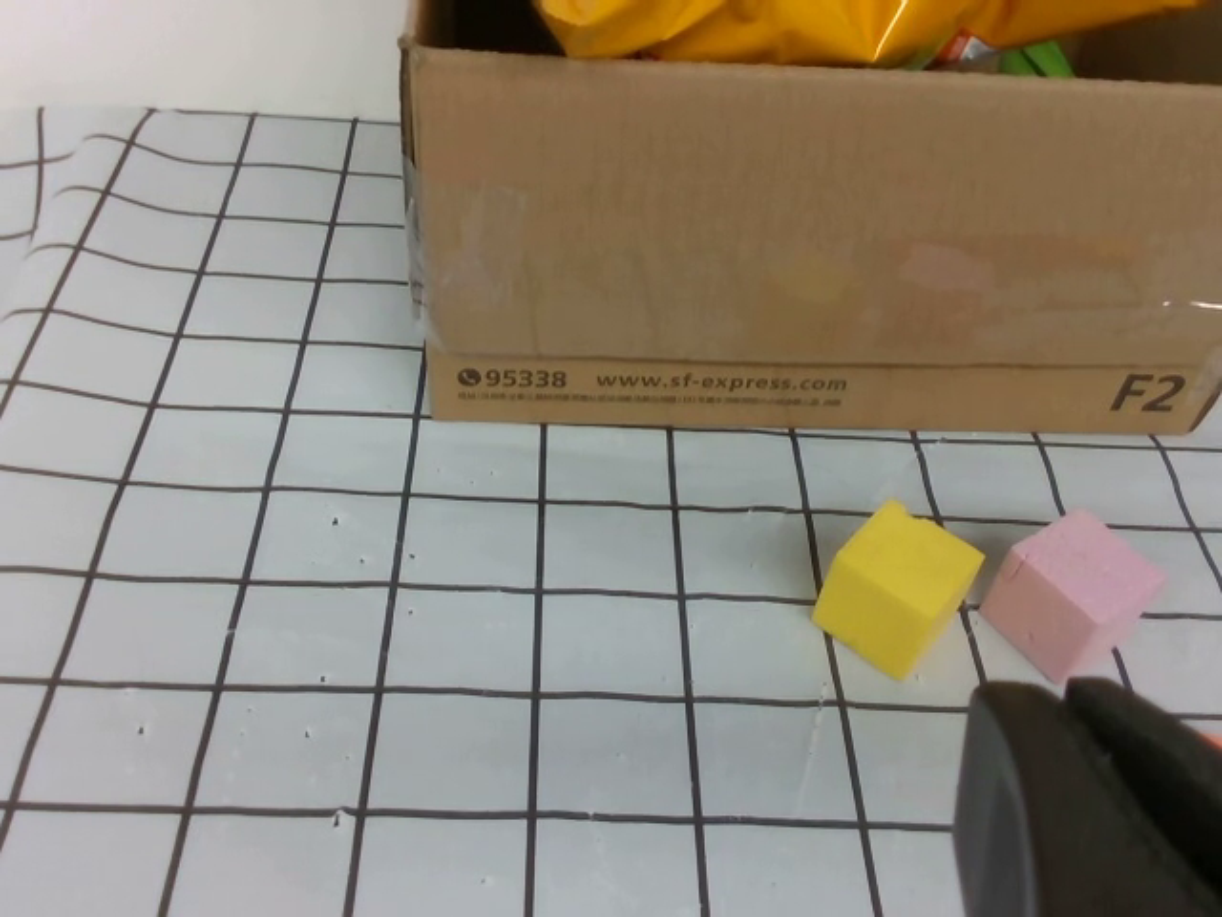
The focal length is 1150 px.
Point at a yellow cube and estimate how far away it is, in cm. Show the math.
Position in the image: (902, 577)
Edges: (851, 647), (937, 525)
Apparent size = √((937 - 851)² + (647 - 525)²) = 149 px
Real size ≈ 4.9 cm
Depth = focal length · real size / apparent size = 1150 · 4.9 / 149 = 37.8 cm
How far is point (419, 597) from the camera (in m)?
0.39
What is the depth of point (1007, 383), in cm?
44.7
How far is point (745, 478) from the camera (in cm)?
44.3
